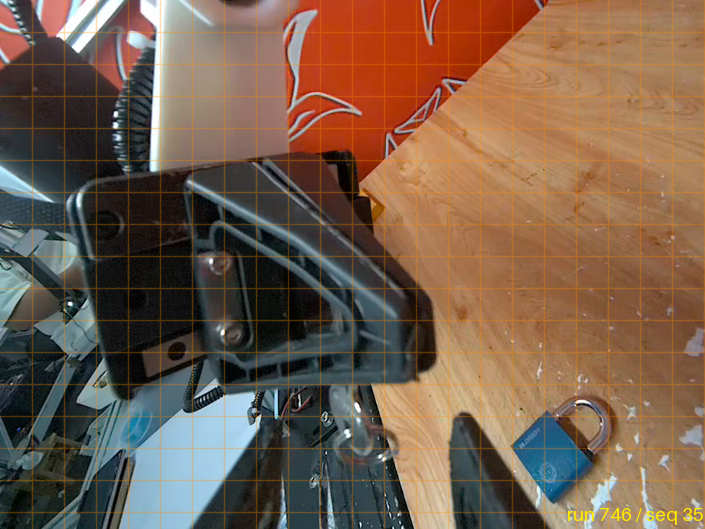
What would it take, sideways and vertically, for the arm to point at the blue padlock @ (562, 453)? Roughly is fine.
13 cm right / 15 cm down
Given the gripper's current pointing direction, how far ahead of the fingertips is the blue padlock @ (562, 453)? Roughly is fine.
approximately 9 cm
